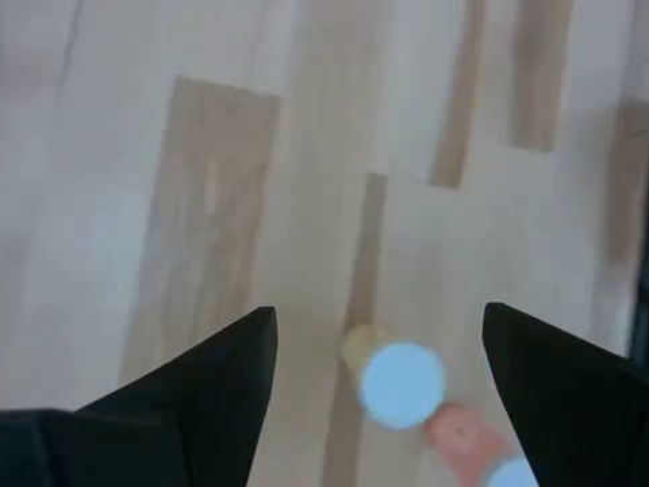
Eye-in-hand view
From where this photo was taken, how far away is the surface at <434, 137>?
1) 3.9 in
2) 8.1 in
-> 2
Between the surface at <434, 137> and the surface at <471, 382>, what's the distance?
1) 4.6 in
2) 1.0 in
3) 9.9 in
4) 2.1 in
-> 1
What distance separates the surface at <379, 323> from the camera?
1) 13.0 in
2) 7.8 in
-> 2
How far is it from the surface at <398, 199> over to the surface at <187, 337>?
1) 2.0 in
2) 4.4 in
-> 2
Let me know the depth of the surface at <398, 199>.
1) 11.9 in
2) 8.0 in
-> 2
Give me the direct distance from the surface at <379, 323> to the surface at <632, 336>.
1) 5.1 in
2) 11.1 in
3) 24.0 in
-> 1
